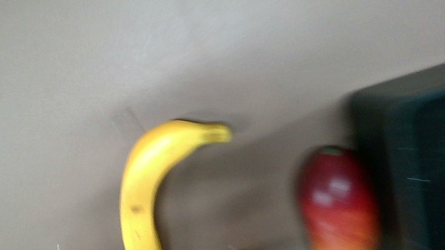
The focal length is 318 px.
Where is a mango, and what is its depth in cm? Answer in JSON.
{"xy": [337, 206], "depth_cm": 26.9}
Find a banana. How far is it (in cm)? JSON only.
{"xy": [142, 203], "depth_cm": 29.3}
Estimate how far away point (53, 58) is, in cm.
29.1
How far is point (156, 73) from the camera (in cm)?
29.2
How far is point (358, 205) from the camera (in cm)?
26.8
